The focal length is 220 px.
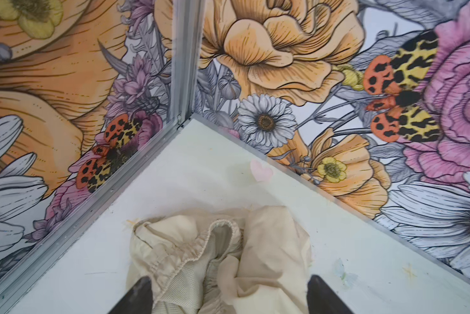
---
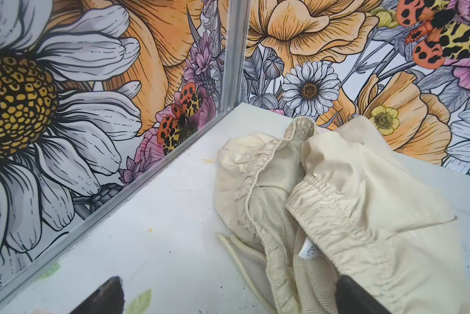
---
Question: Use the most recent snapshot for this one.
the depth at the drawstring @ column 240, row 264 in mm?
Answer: About 236 mm from the camera.

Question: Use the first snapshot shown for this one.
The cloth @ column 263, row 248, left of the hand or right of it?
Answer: Right.

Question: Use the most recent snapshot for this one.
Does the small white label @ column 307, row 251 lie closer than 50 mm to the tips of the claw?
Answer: No.

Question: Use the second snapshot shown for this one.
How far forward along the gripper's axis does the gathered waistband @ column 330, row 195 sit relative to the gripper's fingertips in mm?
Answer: Close to 108 mm.

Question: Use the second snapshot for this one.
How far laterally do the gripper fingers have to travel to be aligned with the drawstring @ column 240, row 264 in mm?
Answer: Roughly 12 mm right.

